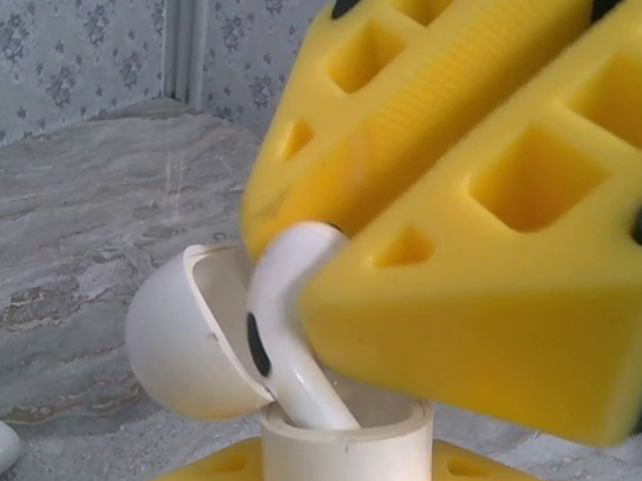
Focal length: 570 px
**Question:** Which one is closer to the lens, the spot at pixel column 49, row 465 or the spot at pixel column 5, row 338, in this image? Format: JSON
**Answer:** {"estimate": "spot at pixel column 49, row 465"}

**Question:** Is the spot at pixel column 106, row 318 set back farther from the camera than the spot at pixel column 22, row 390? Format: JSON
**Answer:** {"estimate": true}

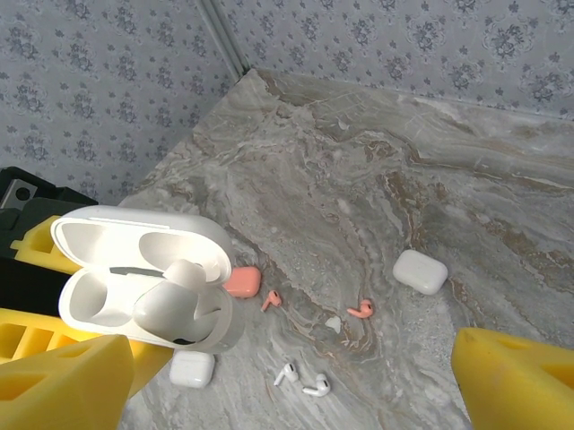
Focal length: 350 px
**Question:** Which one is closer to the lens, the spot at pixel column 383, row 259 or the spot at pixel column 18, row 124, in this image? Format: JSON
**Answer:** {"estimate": "spot at pixel column 383, row 259"}

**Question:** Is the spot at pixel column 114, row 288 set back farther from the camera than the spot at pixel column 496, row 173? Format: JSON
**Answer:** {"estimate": false}

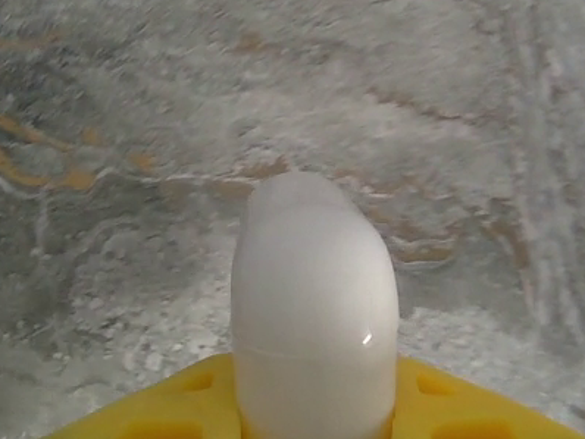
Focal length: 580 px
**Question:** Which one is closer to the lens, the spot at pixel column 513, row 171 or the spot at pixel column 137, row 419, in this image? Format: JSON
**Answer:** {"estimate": "spot at pixel column 137, row 419"}

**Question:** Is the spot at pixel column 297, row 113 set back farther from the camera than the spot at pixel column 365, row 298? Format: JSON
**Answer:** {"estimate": true}

